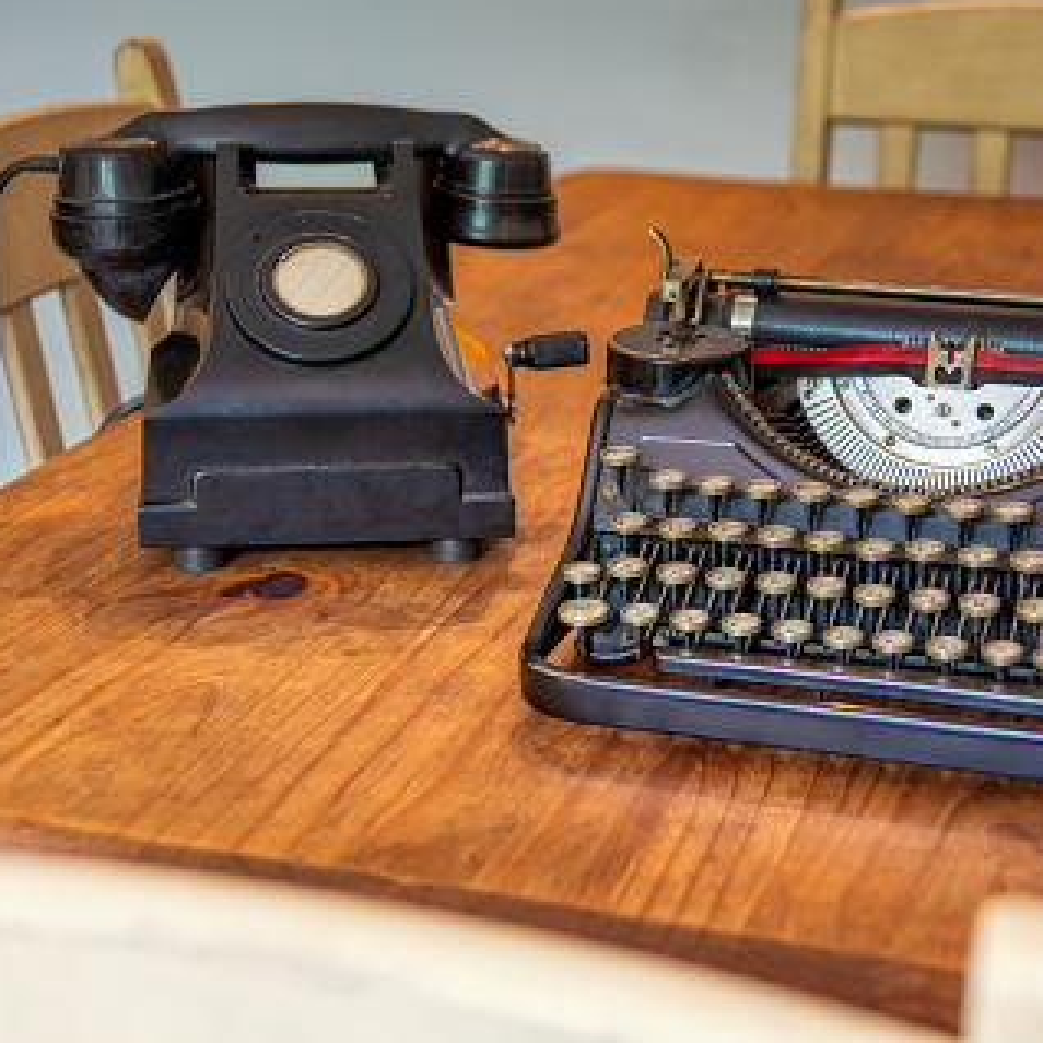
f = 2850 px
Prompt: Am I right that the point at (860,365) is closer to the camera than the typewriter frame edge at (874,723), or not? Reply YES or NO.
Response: NO

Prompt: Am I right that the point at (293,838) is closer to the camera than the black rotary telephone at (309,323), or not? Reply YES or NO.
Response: YES

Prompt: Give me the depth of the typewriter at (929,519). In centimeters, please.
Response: Approx. 117 centimeters

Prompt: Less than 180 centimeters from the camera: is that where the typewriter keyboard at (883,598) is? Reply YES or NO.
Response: YES

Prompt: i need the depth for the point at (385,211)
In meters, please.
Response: Approx. 1.31 meters

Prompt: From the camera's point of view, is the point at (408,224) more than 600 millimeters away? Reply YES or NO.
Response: YES

